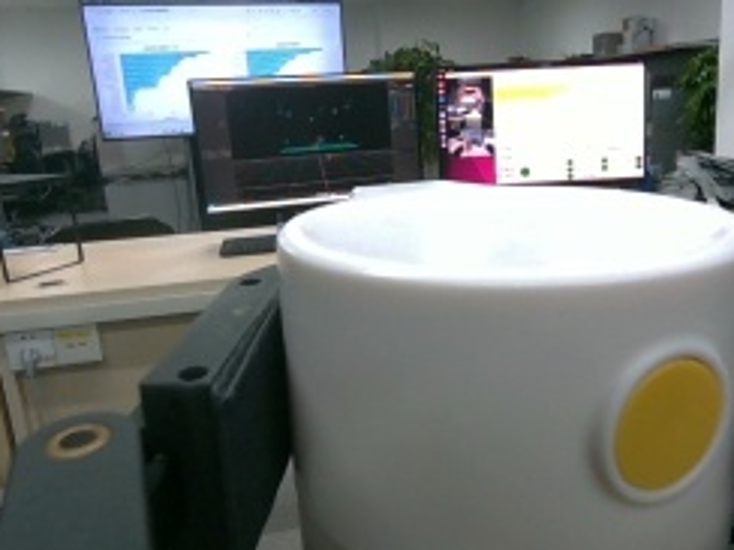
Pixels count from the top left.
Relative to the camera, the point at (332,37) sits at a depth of 393 cm.
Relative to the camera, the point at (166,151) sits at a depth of 412 cm.
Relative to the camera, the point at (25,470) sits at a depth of 7 cm.
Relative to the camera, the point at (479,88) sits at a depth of 160 cm.
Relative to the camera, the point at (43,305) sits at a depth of 130 cm.
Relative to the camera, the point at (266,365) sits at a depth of 8 cm.
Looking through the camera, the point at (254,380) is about 8 cm away.
